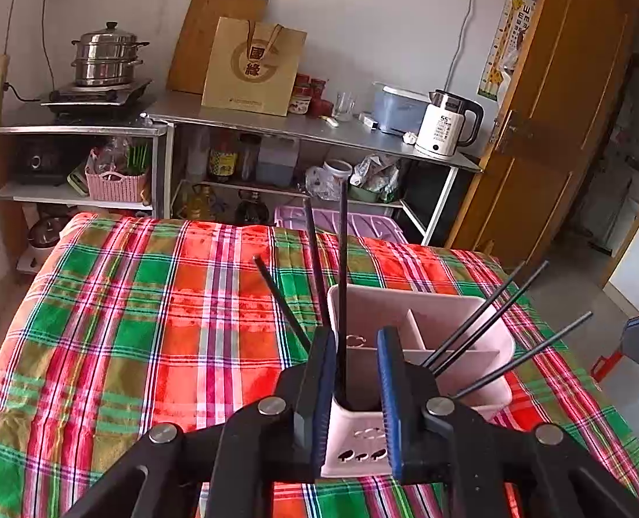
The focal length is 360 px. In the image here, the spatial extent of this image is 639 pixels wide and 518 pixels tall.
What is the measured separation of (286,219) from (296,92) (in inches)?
20.29

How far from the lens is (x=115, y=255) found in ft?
1.426

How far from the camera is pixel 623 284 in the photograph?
211.8 centimetres

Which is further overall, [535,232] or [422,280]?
[535,232]

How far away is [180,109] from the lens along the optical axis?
3.371ft

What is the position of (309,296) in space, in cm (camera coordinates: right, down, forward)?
(-1.4, 4.9, 46.3)

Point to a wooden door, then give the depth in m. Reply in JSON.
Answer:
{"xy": [556, 118], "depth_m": 1.210}

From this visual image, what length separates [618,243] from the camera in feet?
9.581

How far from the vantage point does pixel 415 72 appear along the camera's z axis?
142.3 centimetres

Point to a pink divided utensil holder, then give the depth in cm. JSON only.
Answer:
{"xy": [422, 321], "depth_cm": 29.7}

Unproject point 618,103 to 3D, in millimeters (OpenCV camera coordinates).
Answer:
(2628, -1391, 2114)

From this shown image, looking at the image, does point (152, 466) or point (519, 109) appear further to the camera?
point (519, 109)

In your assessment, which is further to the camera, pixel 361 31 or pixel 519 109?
pixel 361 31

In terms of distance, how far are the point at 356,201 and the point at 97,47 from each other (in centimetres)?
122.6

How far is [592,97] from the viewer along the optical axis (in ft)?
3.900

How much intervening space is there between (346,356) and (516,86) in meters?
1.299

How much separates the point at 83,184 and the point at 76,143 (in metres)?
0.167

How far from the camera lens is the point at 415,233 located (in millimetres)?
1526

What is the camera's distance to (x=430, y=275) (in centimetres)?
57.0

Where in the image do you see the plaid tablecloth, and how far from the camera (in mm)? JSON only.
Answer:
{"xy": [132, 361], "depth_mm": 314}
